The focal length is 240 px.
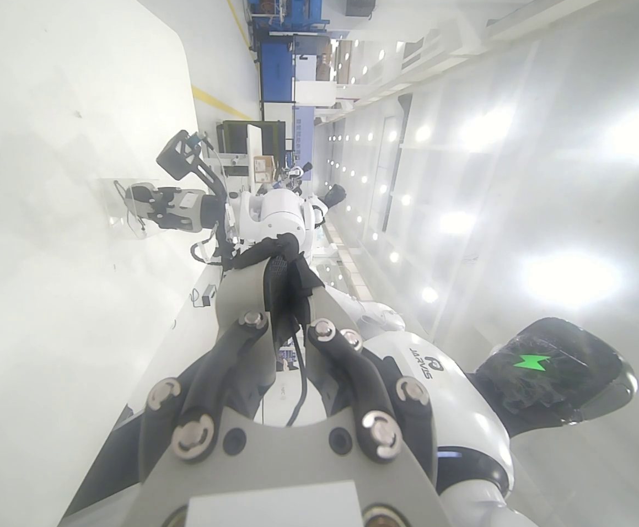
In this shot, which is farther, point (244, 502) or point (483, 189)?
point (483, 189)

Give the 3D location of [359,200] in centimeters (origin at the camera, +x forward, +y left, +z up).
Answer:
(724.3, -106.5, 179.9)

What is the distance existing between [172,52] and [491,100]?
19.515 ft

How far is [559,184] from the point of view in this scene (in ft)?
13.441

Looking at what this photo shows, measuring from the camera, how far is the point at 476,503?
0.384m

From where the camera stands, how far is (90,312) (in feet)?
0.993

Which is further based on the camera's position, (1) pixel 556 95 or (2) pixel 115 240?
(1) pixel 556 95

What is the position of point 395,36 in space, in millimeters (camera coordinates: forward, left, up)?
(5048, -1425, 4425)

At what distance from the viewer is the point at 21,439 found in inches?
8.43

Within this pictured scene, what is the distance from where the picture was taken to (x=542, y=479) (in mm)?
3529

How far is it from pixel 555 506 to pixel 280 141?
19.124 ft

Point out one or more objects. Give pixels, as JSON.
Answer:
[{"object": "clear box", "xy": [111, 219]}]

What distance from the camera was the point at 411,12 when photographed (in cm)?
482.1

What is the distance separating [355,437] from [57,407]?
0.391m

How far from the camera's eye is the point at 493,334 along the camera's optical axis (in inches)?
183.51

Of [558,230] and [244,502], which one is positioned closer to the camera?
[244,502]

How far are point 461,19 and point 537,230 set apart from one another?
160.68 inches

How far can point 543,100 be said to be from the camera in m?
4.322
